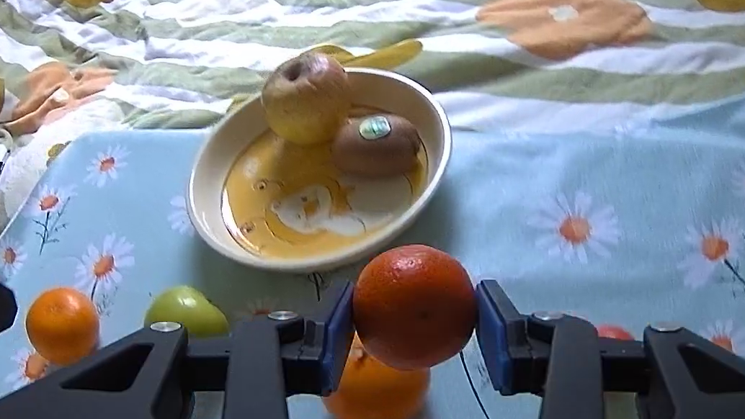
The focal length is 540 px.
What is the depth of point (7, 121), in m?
0.892
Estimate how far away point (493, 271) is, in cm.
33.3
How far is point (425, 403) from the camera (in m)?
0.278
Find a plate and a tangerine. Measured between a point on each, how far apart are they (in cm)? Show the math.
Plate: at (381, 91), depth ≈ 43.9 cm
Tangerine: at (413, 308), depth ≈ 12.5 cm
Difference in the image plane ≈ 9.8 cm
Depth difference = 43.9 − 12.5 = 31.4 cm
Total distance = √(difference in the image plane² + depth difference²) = √(9.8² + 31.4²) = 32.9 cm
